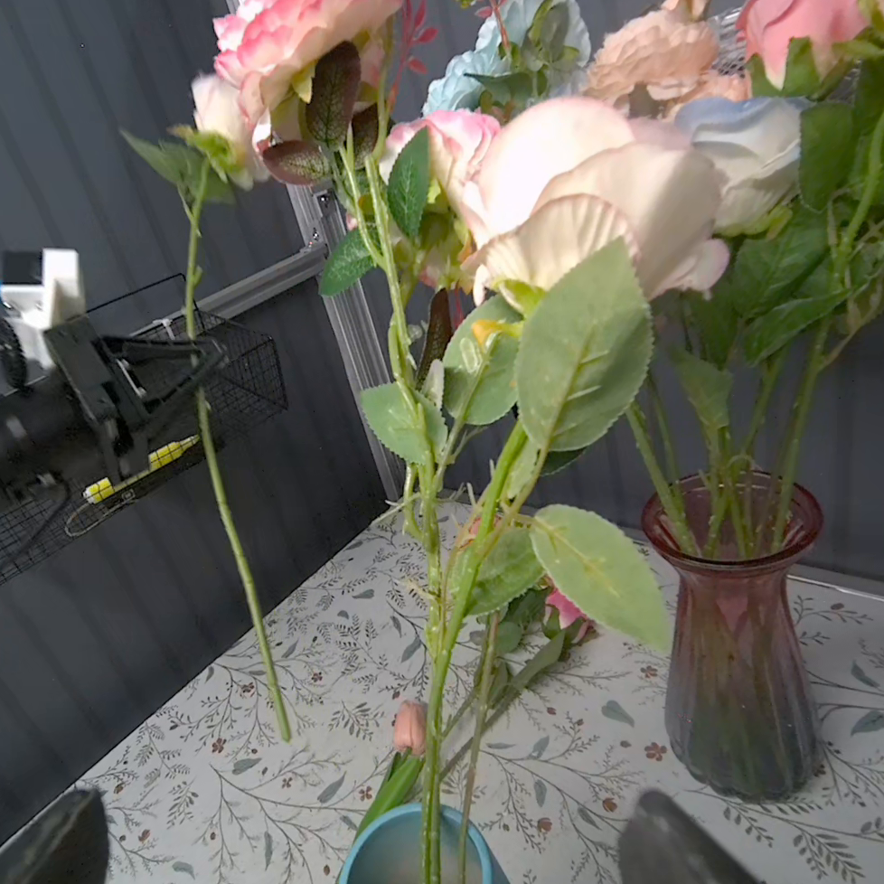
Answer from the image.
**Question:** How far forward until the jaws are level with the pale rose @ (587, 177)?
1. 17.4 centimetres
2. 12.4 centimetres
**Answer:** 2.

**Question:** Let me know the depth of the vase @ (743, 727).
1. 24.3 centimetres
2. 69.2 centimetres
3. 41.0 centimetres
4. 14.4 centimetres
**Answer:** 3.

**Question:** Would you say the pale rose @ (587, 177) is left or right of the gripper?
1. right
2. left
**Answer:** 1.

**Question:** left or right to line up w/ the vase @ (743, 727)?
1. left
2. right
**Answer:** 2.

**Question:** tell me up or down in the wrist image to point at the pale rose @ (587, 177)
1. down
2. up
**Answer:** 2.

